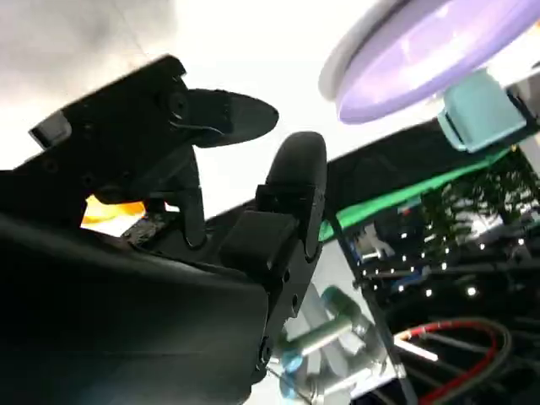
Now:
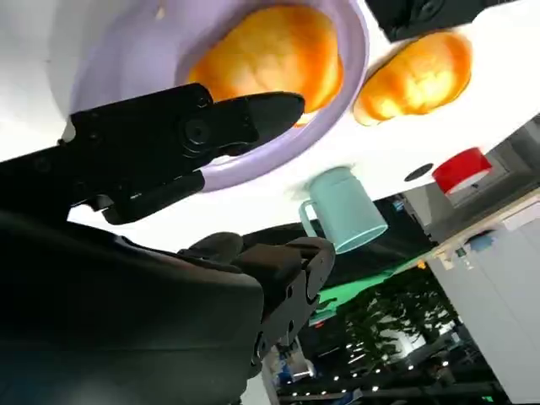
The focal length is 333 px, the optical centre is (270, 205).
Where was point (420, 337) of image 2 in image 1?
[498, 217]
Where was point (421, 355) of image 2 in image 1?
[495, 235]
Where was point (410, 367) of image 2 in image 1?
[482, 246]
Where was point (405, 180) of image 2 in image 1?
[532, 67]
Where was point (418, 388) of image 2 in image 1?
[490, 264]
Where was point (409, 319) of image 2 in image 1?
[487, 201]
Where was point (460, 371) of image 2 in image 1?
[537, 248]
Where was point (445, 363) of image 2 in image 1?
[521, 241]
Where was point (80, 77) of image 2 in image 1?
[344, 52]
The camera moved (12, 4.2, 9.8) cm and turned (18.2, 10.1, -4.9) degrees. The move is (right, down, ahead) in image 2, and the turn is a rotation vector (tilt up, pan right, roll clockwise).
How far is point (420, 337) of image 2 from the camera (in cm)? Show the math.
Match in image 1: (498, 217)
Lens distortion: small
Without the rotation = (498, 217) rotated by (-18.2, -10.1, 4.9) degrees = (426, 338)
Parallax in x = 426 - 420 = 6 px, too small to triangulate
Depth by eye ~ 384.0 cm
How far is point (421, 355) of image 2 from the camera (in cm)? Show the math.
Match in image 1: (495, 235)
Lens distortion: small
Without the rotation = (495, 235) rotated by (-18.2, -10.1, 4.9) degrees = (425, 357)
Parallax in x = 425 - 421 = 4 px, too small to triangulate
Depth by eye ~ 441.8 cm
